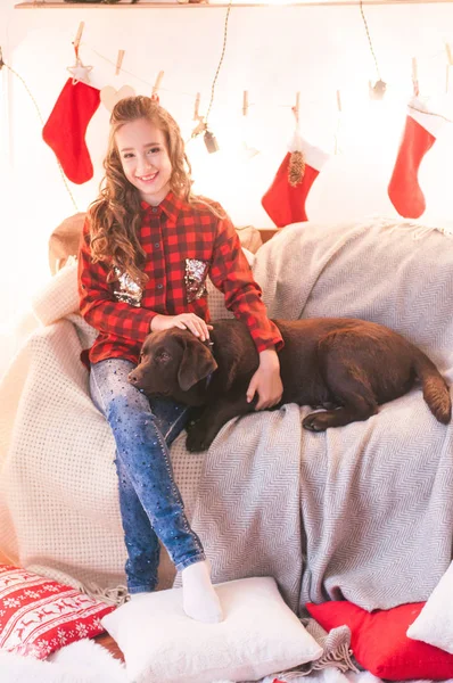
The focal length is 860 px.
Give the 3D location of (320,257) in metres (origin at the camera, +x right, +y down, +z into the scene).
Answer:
(0.32, -0.28, 2.89)

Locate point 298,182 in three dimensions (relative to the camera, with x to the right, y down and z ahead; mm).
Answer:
(284, -623, 3355)

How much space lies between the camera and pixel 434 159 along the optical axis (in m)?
3.49

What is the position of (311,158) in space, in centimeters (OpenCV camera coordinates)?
(33, -71, 332)

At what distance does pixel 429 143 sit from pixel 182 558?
1986mm

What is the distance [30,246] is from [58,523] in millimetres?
1642

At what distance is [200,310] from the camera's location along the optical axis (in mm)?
2557

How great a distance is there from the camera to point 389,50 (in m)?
3.39

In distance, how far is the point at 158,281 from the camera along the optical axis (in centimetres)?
249

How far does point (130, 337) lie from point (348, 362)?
624mm

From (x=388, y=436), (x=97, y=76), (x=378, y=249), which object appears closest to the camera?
(x=388, y=436)

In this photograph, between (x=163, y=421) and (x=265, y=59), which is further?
(x=265, y=59)

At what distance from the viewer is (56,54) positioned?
11.6 ft

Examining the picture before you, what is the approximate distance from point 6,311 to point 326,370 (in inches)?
73.2

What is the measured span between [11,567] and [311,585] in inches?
35.5

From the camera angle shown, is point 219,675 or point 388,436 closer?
point 219,675

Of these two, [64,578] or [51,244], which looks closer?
[64,578]

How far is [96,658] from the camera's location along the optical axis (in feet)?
6.83

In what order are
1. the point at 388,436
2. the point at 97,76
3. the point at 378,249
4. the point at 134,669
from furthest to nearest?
the point at 97,76, the point at 378,249, the point at 388,436, the point at 134,669

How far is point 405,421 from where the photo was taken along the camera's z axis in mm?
2311

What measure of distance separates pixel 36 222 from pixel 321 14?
1485 millimetres

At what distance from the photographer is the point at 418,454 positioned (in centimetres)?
224

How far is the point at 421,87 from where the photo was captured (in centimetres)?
341
